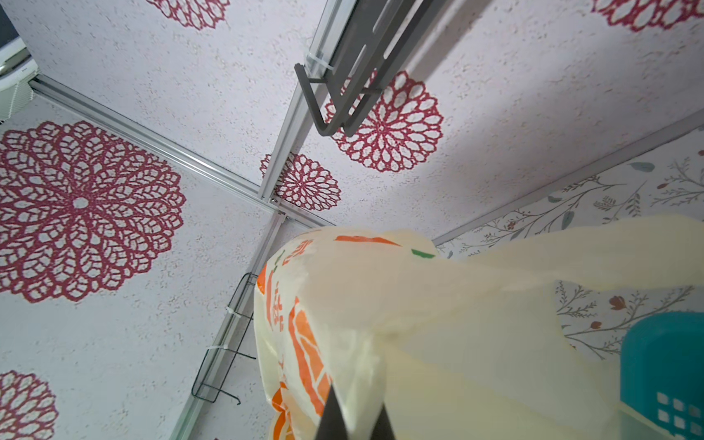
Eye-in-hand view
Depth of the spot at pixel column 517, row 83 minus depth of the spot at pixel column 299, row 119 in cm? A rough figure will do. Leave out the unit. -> -9
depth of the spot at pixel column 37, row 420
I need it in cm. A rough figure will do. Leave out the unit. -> 47
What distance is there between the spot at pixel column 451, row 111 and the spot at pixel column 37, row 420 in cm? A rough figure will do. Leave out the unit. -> 83
